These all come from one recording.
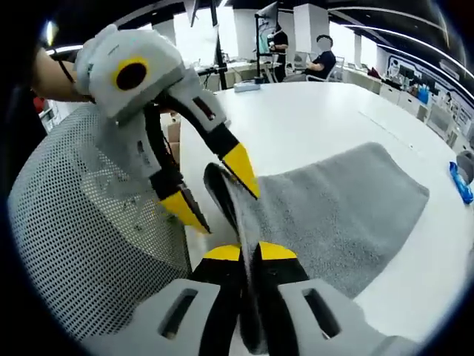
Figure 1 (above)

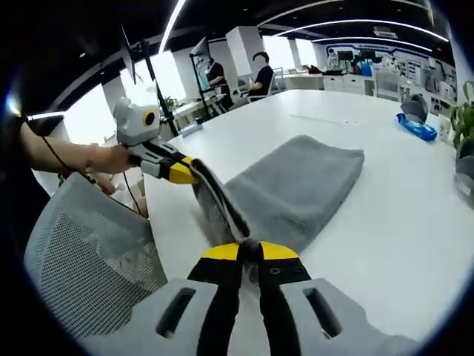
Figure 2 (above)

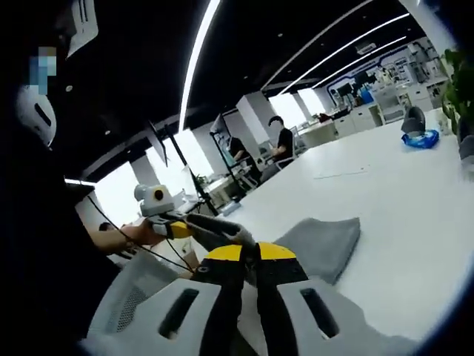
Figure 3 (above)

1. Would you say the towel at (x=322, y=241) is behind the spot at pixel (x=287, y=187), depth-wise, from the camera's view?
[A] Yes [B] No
[B] No
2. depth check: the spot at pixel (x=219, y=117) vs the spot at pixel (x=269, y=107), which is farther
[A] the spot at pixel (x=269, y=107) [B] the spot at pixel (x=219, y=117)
[A] the spot at pixel (x=269, y=107)
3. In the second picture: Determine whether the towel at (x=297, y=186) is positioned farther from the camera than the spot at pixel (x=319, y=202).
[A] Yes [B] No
[A] Yes
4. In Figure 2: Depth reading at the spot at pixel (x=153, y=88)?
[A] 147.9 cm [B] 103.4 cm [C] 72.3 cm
[C] 72.3 cm
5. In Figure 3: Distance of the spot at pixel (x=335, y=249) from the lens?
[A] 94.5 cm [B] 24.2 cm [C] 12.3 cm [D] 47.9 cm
[B] 24.2 cm
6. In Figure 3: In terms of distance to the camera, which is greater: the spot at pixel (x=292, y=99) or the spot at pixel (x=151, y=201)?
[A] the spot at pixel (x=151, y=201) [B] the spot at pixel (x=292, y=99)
[B] the spot at pixel (x=292, y=99)
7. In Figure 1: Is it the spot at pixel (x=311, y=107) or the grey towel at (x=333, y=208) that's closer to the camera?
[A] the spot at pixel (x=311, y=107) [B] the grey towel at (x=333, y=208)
[B] the grey towel at (x=333, y=208)
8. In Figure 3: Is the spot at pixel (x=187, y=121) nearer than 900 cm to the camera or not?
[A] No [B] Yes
[B] Yes
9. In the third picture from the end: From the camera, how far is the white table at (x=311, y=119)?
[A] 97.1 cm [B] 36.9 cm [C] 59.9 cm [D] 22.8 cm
[B] 36.9 cm
